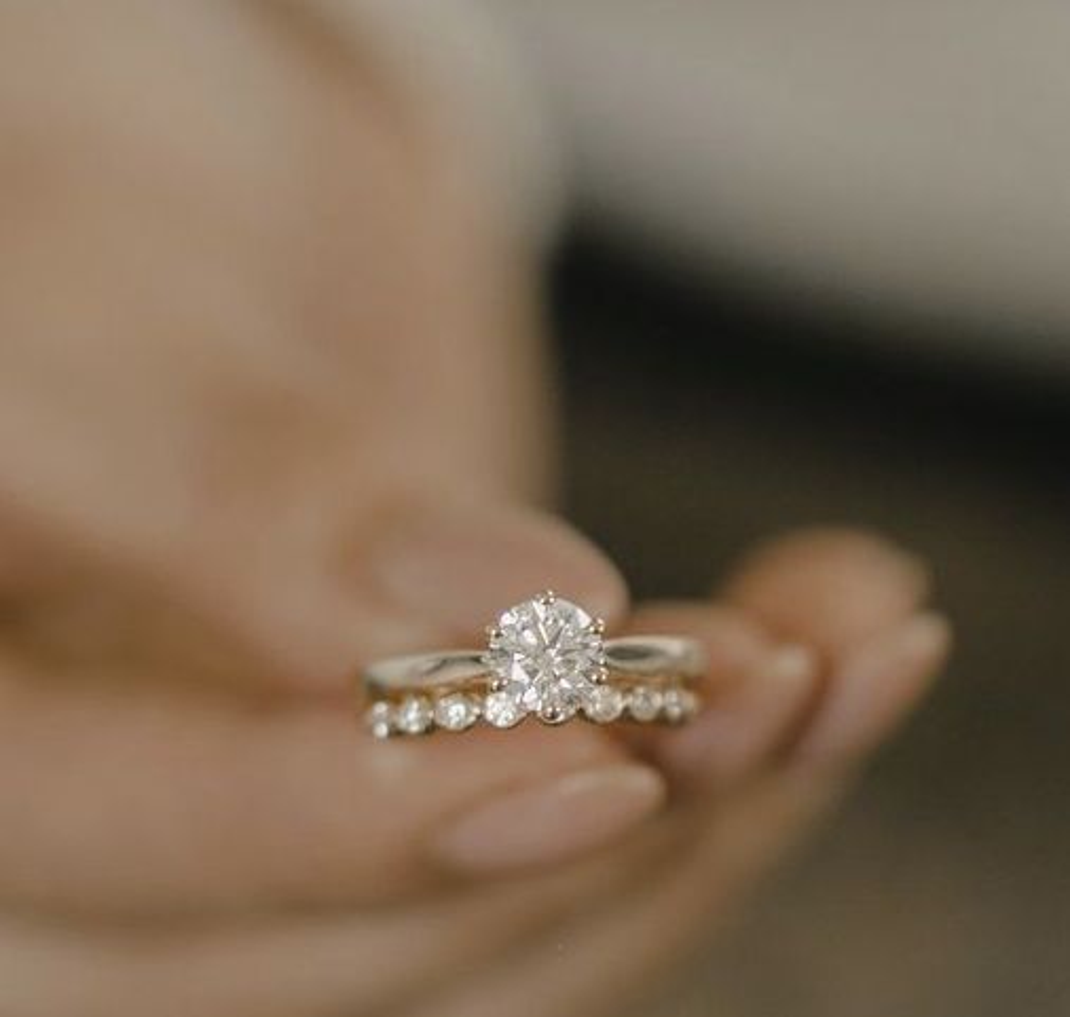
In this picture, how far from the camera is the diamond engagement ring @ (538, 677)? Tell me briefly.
In this image, the depth of the diamond engagement ring @ (538, 677) is roughly 147 millimeters.
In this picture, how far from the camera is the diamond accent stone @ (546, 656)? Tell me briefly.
In this image, the depth of the diamond accent stone @ (546, 656) is roughly 147 millimeters.
